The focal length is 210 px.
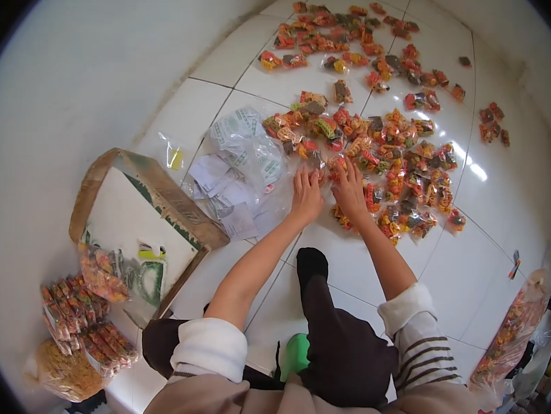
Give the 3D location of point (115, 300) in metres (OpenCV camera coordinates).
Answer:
(-0.455, 0.256, 0.425)

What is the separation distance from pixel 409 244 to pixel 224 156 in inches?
23.26

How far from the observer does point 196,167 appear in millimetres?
595

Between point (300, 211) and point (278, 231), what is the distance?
0.255 feet

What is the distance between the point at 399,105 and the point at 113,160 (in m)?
0.868

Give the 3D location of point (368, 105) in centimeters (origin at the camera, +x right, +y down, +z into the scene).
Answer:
(27.8, -30.9, 54.2)

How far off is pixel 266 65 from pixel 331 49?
0.223m

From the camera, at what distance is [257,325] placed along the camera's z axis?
571 mm

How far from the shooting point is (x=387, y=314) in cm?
25.7

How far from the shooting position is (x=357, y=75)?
0.530 m

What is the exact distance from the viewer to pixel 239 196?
0.566 meters

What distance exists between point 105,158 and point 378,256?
706 mm

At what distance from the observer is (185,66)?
633mm

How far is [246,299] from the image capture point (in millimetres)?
279

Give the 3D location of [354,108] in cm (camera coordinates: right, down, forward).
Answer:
(22.7, -28.8, 53.7)

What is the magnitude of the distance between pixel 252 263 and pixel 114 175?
48.0 centimetres

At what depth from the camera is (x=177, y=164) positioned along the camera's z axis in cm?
61.9

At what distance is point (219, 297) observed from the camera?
26.7 centimetres
